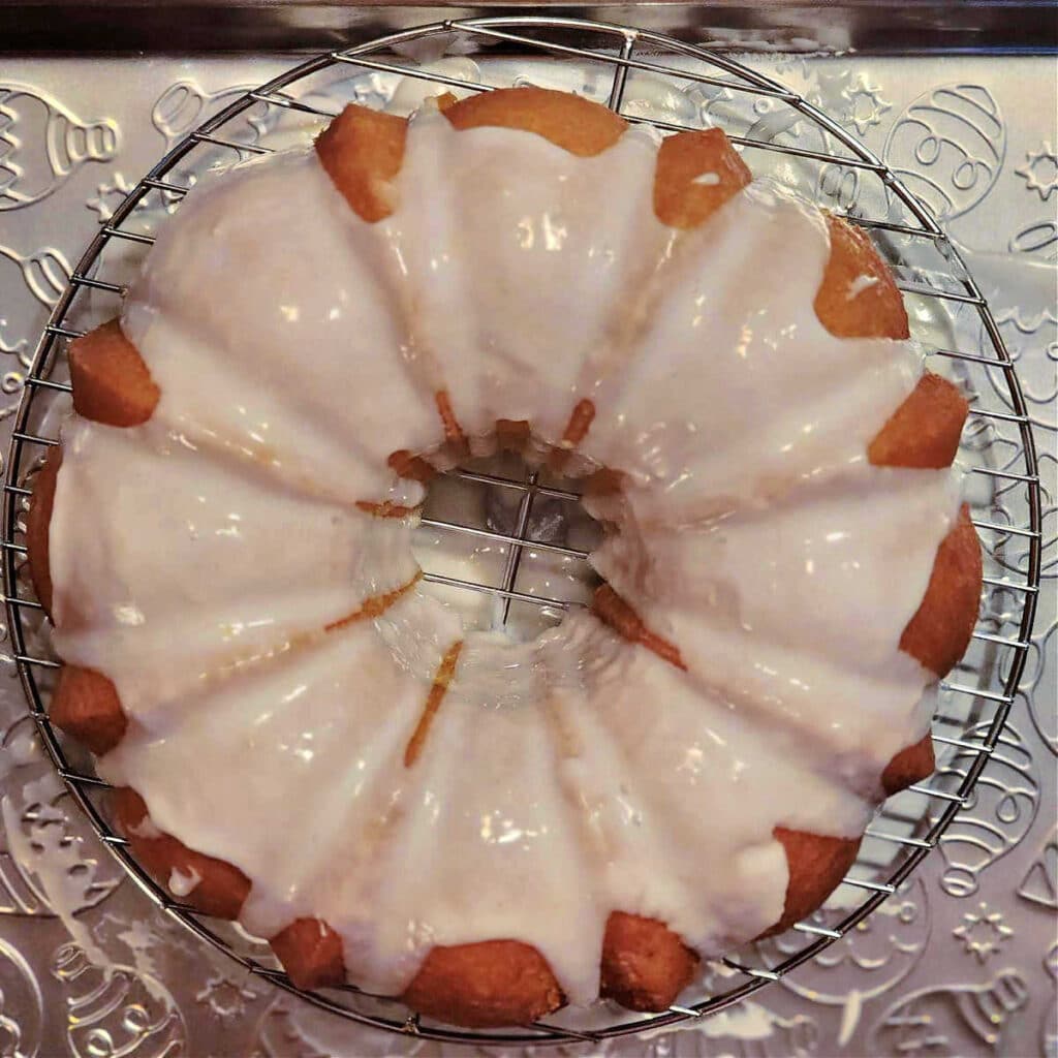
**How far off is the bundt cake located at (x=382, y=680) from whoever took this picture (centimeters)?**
About 41.7 cm from the camera.

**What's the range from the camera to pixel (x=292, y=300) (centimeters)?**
It's about 39.0 cm away.

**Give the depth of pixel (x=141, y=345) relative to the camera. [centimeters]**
40.2 cm from the camera.

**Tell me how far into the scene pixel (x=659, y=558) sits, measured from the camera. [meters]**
0.410 m, roughly.

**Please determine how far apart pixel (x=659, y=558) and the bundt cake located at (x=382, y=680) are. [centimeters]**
About 8.5 cm.

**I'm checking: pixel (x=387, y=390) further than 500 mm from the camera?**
No

